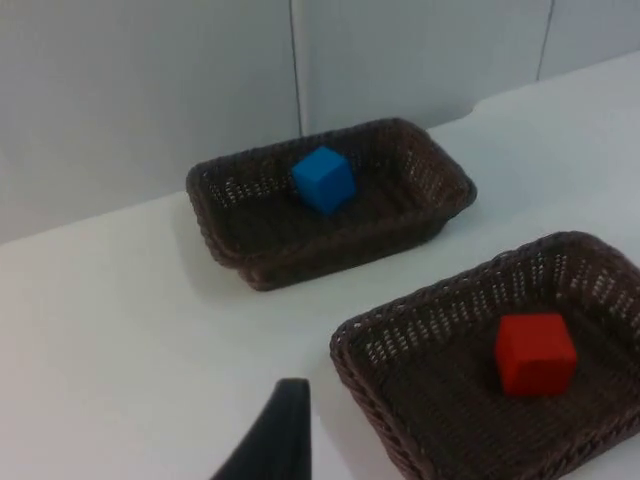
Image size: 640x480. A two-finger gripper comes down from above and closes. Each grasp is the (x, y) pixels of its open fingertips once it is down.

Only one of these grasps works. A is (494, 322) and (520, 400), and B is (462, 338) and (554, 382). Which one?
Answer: A

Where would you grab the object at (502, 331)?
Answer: [[484, 361], [582, 366]]

